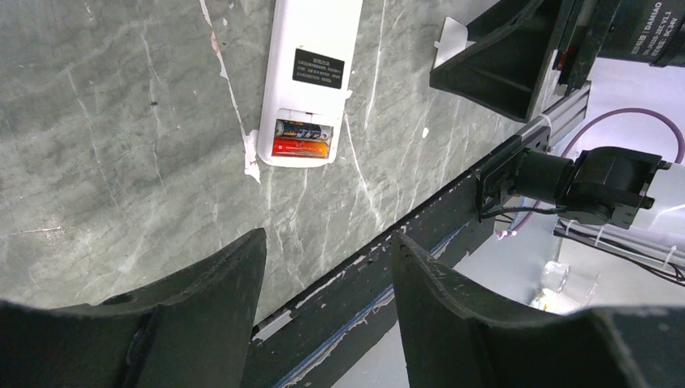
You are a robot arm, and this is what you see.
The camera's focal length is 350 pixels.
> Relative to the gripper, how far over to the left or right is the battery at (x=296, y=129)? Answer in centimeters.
left by 2.2
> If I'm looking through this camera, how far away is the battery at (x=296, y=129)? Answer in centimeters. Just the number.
21.2
